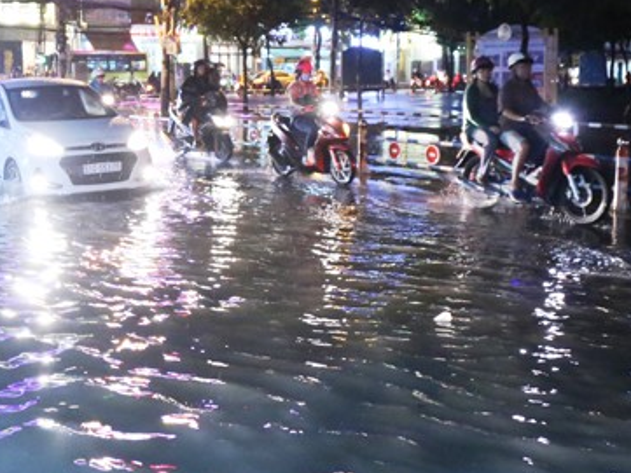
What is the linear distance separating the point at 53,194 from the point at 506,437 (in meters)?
9.24

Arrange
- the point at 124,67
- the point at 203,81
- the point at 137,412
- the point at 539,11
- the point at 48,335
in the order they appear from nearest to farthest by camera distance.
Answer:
the point at 137,412 < the point at 48,335 < the point at 203,81 < the point at 539,11 < the point at 124,67

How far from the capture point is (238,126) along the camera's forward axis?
76.8 feet

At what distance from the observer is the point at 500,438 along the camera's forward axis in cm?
501

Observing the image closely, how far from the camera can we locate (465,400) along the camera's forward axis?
557 cm

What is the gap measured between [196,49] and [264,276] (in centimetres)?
7180

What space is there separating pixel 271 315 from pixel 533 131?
6.29m

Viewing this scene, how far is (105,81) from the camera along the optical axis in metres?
60.1

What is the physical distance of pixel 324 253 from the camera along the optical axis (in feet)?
32.2

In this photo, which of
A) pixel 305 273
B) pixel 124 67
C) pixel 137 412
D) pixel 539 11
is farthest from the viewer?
pixel 124 67

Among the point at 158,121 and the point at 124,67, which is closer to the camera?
the point at 158,121

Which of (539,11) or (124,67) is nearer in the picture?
(539,11)

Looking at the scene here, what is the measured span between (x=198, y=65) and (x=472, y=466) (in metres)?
16.6

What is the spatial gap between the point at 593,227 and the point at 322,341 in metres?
6.00

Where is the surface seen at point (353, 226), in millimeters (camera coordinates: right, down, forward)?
(439, -126, 11643)

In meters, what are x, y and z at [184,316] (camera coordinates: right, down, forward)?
(-0.97, 0.59, 7.23)

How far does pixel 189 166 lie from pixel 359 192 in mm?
4802

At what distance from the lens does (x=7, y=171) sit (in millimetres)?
13423

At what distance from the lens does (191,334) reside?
676cm

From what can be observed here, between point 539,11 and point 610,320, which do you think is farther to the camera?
point 539,11

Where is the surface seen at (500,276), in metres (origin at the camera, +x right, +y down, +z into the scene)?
(1.61, 0.35, 8.88)

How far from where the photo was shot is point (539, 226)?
1178 cm

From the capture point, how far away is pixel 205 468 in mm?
4508
